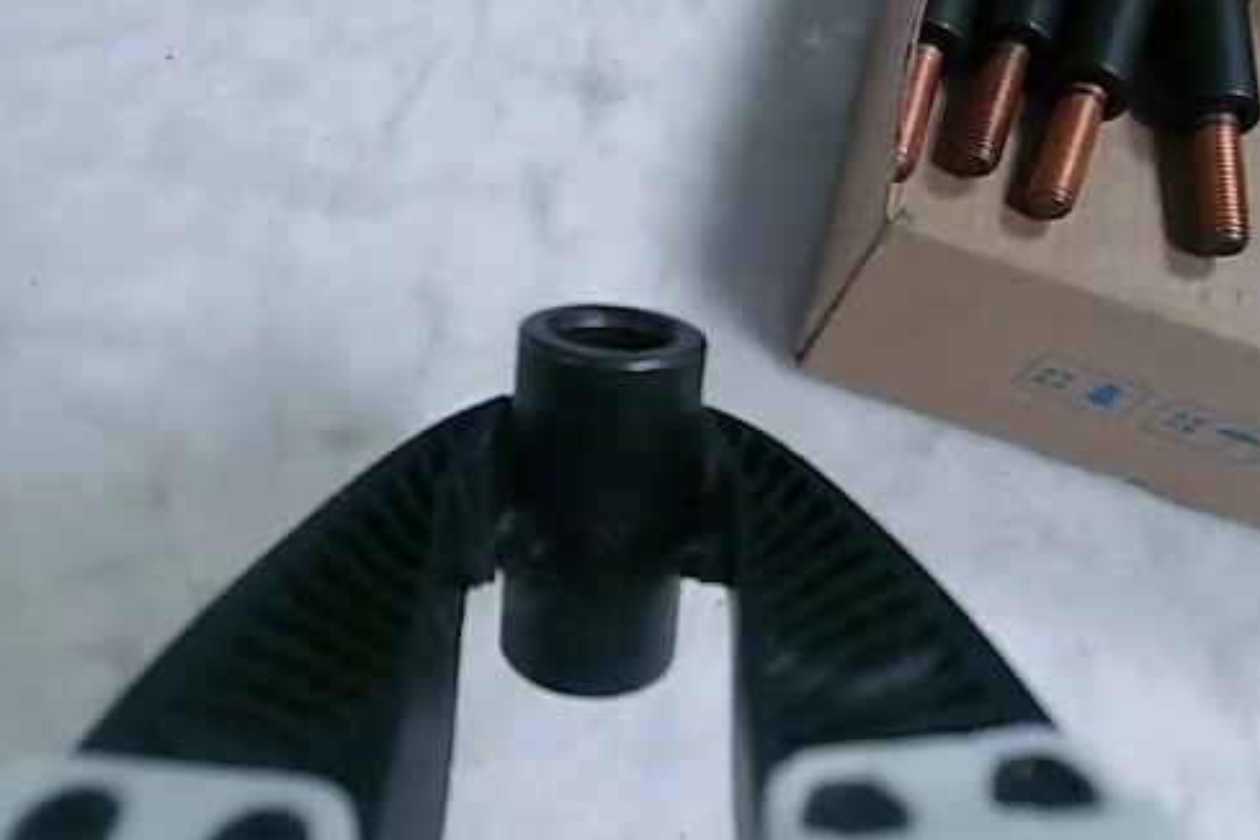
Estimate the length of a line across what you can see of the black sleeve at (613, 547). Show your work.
Actual span ≈ 4.3 cm
Endpoints: (613, 307), (613, 694)
Span in pixels = 694 - 307 = 387 px
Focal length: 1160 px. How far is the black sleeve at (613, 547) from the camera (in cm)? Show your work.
Depth = focal length · actual span / span in pixels = 1160 · 4.3 / 387 = 12.9 cm
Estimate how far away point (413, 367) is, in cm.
20.3
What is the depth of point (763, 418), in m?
0.207
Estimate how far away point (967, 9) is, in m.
0.241
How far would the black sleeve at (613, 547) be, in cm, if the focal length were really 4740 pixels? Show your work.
Depth = focal length · actual span / span in pixels = 4740 · 4.3 / 387 = 52.7 cm
